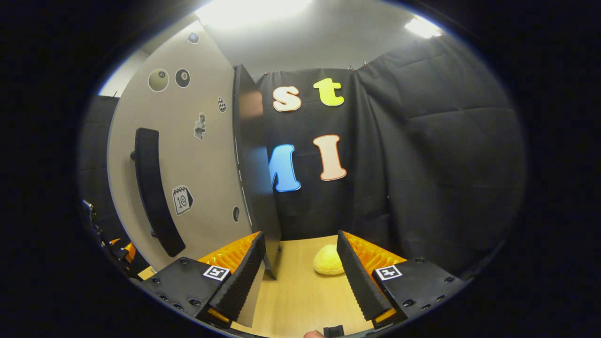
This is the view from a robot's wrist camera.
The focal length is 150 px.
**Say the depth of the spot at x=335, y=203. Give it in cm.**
92.5 cm

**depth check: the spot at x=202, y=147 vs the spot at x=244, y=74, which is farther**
The spot at x=244, y=74

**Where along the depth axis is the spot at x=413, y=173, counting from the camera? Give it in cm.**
60.2 cm

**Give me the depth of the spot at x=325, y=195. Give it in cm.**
91.7 cm

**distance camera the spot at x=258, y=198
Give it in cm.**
48.2 cm

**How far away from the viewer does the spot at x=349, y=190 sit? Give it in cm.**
92.5 cm

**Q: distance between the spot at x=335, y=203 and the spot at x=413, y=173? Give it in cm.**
51.9 cm

